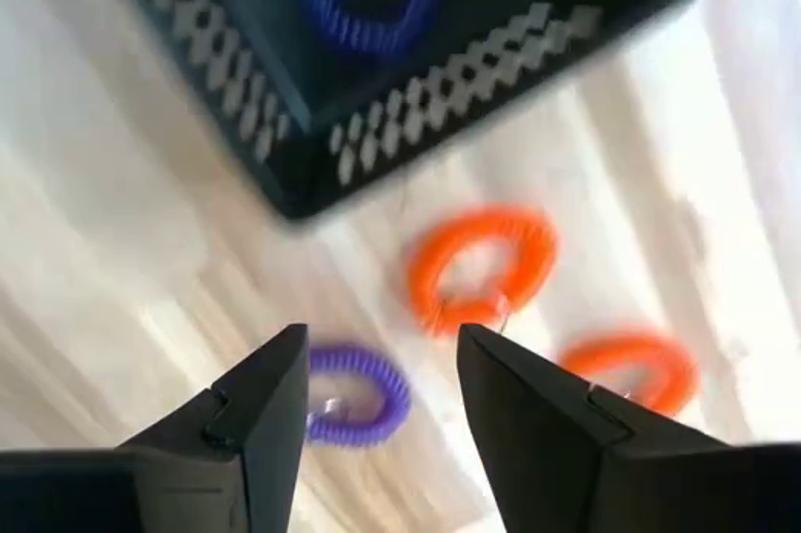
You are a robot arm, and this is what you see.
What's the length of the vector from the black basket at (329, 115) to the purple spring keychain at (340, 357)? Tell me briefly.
About 3.6 inches, straight-line.
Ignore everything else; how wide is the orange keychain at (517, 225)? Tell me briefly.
Something like 2.2 inches.
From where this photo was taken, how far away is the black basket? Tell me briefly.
Depth: 6.4 inches.
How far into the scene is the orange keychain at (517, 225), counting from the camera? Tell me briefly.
7.1 inches, roughly.
